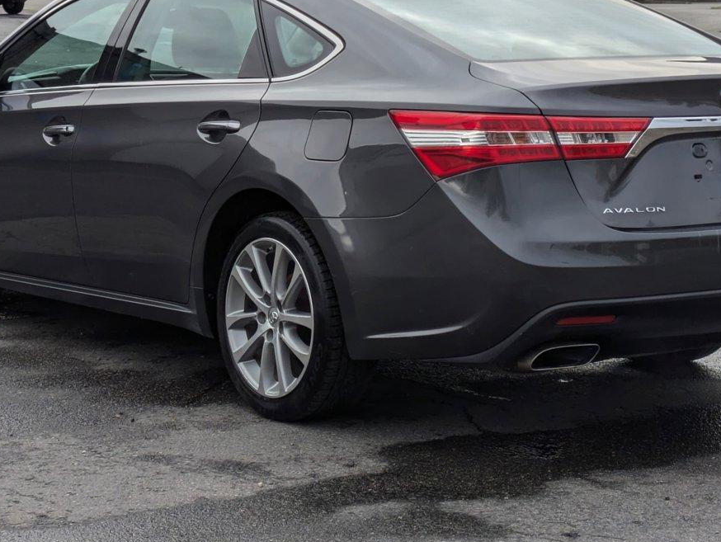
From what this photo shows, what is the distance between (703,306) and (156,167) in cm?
204

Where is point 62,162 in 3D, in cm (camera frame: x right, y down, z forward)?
(-118, -43, 629)

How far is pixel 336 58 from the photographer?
209 inches

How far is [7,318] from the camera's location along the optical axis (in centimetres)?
737

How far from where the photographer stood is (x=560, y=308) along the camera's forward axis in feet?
15.6

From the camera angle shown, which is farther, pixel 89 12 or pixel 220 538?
pixel 89 12

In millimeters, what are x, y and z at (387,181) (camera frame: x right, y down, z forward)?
(83, -276, 4948)

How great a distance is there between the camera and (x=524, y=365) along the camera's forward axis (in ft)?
16.1

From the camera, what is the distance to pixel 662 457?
16.9ft

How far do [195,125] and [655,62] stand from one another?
1.60 metres

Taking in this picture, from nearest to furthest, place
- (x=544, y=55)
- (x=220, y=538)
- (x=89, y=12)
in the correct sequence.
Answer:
1. (x=220, y=538)
2. (x=544, y=55)
3. (x=89, y=12)

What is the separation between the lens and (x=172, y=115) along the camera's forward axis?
5.74m

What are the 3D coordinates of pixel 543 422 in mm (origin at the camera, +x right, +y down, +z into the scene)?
(630, 523, 5562)

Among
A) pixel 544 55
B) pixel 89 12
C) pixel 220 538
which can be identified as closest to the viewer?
pixel 220 538

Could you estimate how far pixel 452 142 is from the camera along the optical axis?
4.82 meters

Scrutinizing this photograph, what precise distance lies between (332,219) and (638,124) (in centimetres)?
100

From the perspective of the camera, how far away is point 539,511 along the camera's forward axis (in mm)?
4574

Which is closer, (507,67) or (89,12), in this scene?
(507,67)

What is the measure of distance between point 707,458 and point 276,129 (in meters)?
1.76

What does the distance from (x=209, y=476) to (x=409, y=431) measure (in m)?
0.82

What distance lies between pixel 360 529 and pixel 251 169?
1451 mm

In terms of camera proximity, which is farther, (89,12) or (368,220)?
(89,12)

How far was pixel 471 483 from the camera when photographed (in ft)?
15.9
